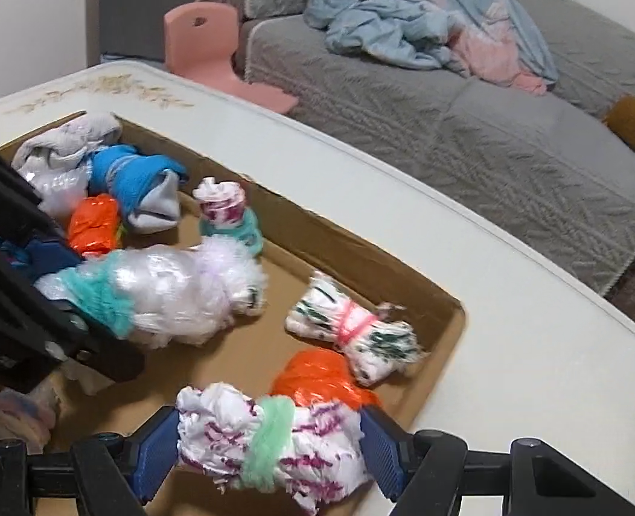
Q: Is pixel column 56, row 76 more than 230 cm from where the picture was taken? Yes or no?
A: no
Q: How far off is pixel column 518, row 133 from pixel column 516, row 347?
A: 82.1 cm
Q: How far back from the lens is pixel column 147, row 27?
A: 195.2 cm
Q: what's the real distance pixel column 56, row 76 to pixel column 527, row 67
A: 150.5 cm
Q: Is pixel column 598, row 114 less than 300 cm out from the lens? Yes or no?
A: yes
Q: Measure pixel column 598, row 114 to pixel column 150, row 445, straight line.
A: 154.2 cm
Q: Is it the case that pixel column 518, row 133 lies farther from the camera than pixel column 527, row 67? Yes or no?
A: no
